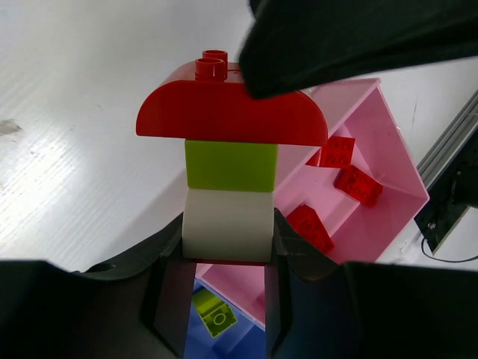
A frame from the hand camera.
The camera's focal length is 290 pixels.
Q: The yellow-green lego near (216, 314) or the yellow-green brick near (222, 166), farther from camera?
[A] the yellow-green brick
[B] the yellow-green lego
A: B
